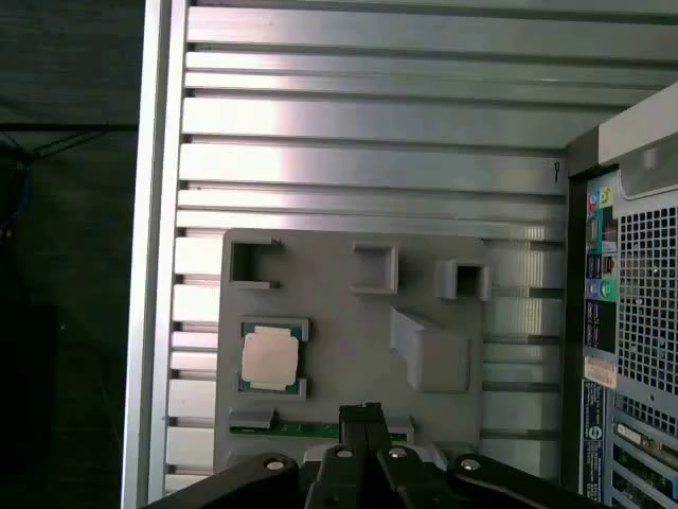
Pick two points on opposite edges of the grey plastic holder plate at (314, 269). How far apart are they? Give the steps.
True span: about 21.7 cm
Edge pixels: (218, 349), (481, 357)
Span in the image = sqrt((481 - 218)^2 + (357 - 349)^2) = 263 px
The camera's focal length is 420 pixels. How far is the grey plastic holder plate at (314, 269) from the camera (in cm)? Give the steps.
Distance from the camera = focal length * true span / span in the image = 420 * 21.7 / 263 = 34.7 cm
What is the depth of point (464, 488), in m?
0.10
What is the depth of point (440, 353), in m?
0.21
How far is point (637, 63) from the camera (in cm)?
35.8
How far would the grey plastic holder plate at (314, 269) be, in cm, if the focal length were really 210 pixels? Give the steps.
Distance from the camera = focal length * true span / span in the image = 210 * 21.7 / 263 = 17.3 cm
